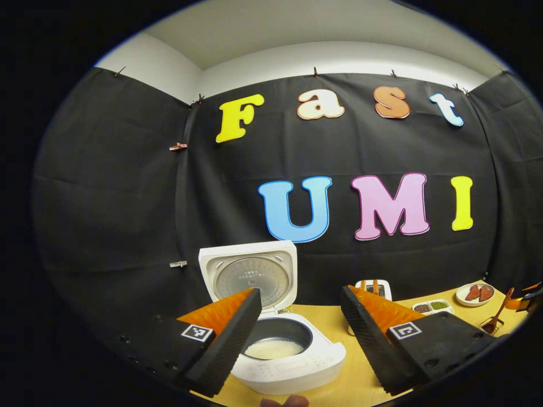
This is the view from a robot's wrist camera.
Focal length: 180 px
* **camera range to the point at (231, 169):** 88.6 centimeters
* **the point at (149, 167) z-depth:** 79.0 centimeters
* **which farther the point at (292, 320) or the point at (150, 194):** the point at (150, 194)
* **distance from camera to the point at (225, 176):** 89.3 centimeters
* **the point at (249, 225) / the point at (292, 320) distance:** 52.8 centimeters
